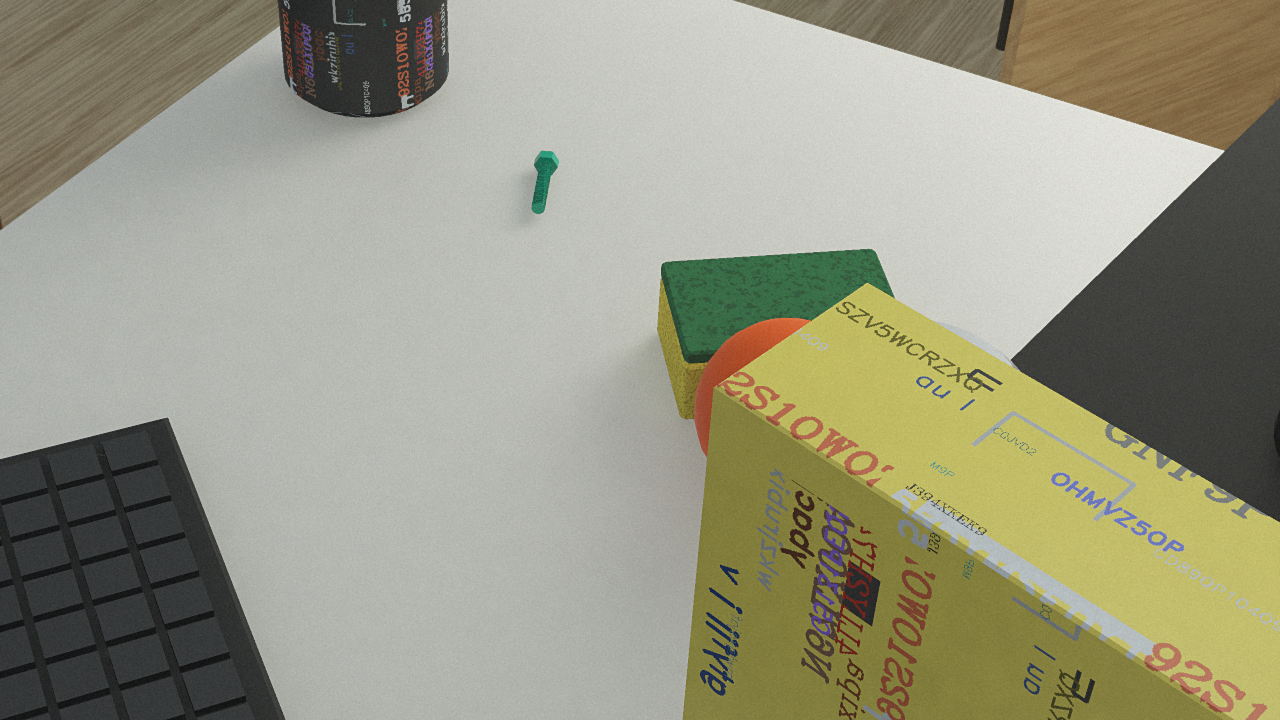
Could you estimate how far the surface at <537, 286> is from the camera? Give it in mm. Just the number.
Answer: 778
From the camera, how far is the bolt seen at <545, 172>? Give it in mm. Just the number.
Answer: 826
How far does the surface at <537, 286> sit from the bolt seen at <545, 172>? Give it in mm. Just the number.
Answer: 71
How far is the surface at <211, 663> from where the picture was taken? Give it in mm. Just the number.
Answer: 603
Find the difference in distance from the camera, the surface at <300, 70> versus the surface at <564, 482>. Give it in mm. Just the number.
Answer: 162
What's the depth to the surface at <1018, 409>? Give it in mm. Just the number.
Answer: 421
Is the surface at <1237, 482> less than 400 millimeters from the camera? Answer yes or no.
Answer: No.
